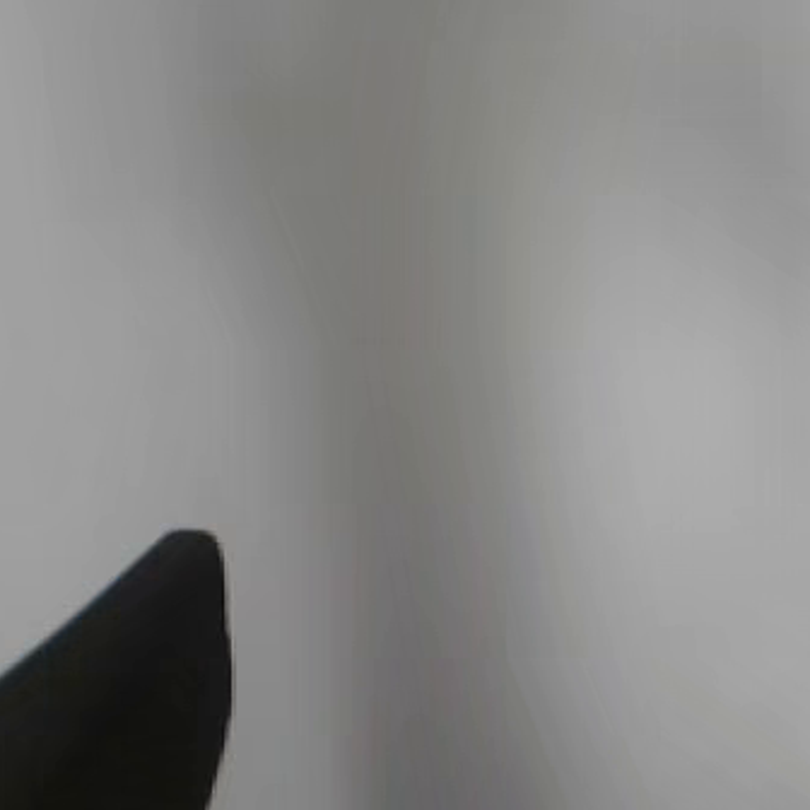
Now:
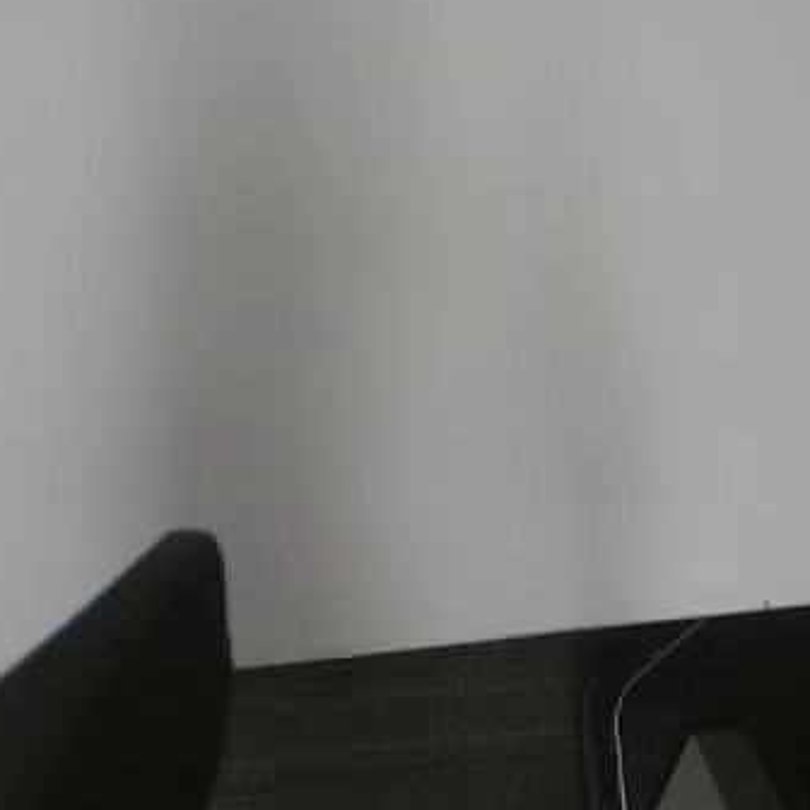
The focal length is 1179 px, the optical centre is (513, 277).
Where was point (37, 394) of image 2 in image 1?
hidden
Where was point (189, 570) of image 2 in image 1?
on the gripper
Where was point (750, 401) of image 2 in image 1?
out of view
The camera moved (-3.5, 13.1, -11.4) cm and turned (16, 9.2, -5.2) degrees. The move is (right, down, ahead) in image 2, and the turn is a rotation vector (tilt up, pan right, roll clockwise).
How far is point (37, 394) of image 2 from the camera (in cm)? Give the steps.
Same point in image 1: hidden, so can't triangulate
Depth by eye ~ 37.1 cm
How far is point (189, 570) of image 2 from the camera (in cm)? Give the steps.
Same point in image 1: it moves with the camera, so can't triangulate
Depth by eye ~ 10.8 cm
